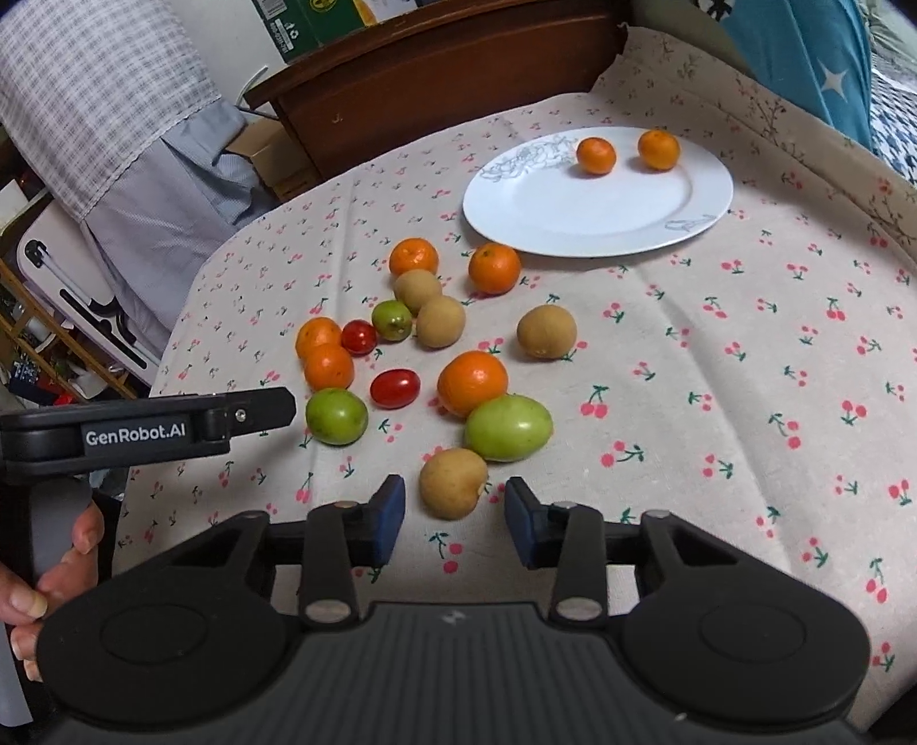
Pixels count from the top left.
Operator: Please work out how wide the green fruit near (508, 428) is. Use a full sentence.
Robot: A grasp on the green fruit near (508, 428) requires a jaw opening of about 3.6 cm.
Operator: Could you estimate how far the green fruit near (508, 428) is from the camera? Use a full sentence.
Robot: The image puts the green fruit near (508, 428) at a depth of 16.8 cm.
